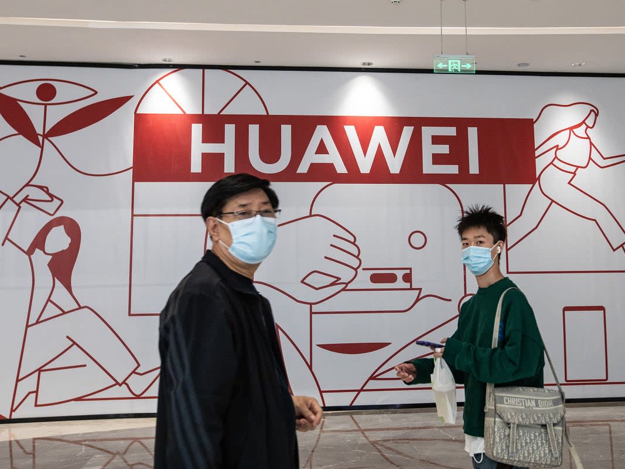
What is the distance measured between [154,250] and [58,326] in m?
1.10

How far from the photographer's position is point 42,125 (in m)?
5.18

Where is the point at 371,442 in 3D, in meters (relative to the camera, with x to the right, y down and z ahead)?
(0.45, 1.61, 4.22)

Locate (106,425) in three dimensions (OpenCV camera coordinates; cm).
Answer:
(-182, 169, 481)

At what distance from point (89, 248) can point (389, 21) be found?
11.1ft

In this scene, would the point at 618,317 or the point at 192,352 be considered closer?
the point at 192,352

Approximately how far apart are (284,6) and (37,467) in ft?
12.6

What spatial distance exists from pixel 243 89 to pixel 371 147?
1.37 meters

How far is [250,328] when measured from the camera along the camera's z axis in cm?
132

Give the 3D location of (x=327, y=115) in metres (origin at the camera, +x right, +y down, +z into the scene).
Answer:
(0.15, -1.18, 5.41)

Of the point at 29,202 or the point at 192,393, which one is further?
the point at 29,202

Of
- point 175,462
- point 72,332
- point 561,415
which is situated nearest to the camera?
point 175,462

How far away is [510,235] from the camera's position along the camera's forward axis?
5.37 meters

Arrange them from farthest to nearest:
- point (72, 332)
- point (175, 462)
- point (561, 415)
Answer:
point (72, 332)
point (561, 415)
point (175, 462)

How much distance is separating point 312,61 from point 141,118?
1.75 m

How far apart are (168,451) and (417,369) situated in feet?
4.46

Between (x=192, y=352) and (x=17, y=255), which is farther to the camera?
(x=17, y=255)

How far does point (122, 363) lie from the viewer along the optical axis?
16.5 ft

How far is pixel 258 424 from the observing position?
48.9 inches

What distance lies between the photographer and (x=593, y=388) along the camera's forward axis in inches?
209

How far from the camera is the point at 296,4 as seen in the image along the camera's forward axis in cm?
436

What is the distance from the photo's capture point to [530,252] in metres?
5.37

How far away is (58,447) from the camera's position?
4.16 metres
